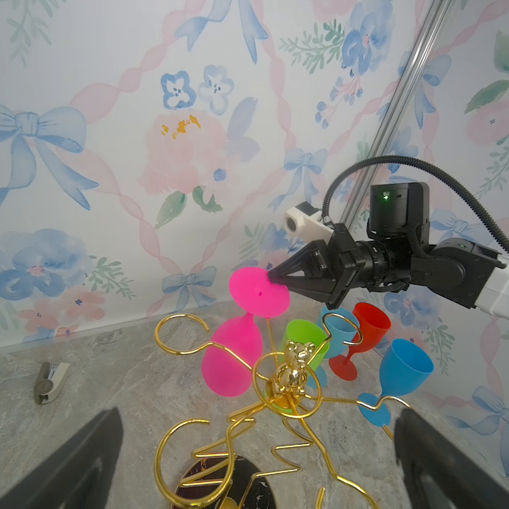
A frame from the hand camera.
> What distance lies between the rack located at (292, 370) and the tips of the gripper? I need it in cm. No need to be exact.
Around 16cm, I'd say.
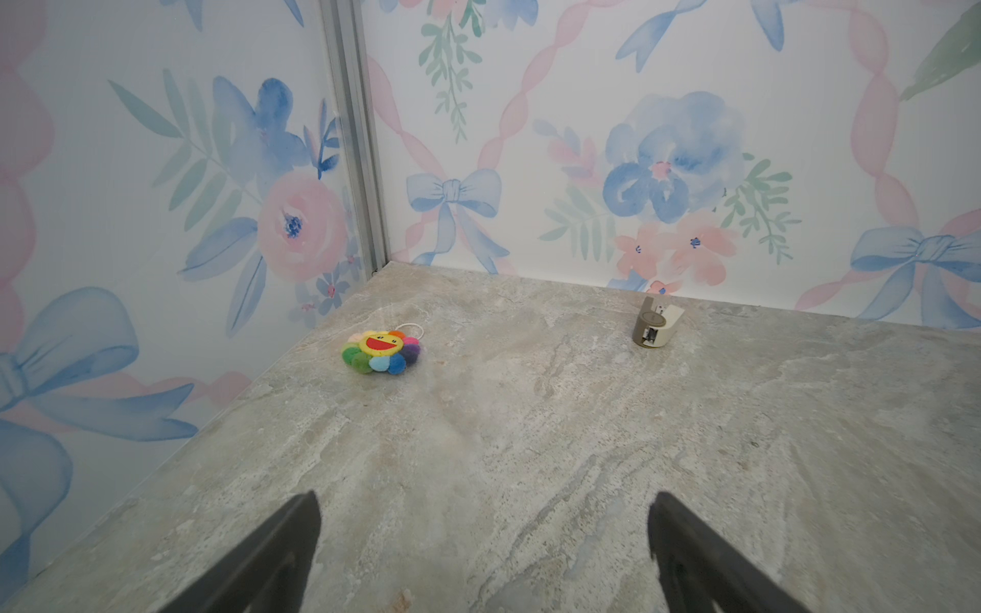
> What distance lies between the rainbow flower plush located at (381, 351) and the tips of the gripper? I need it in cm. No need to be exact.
Around 23cm, I'd say.
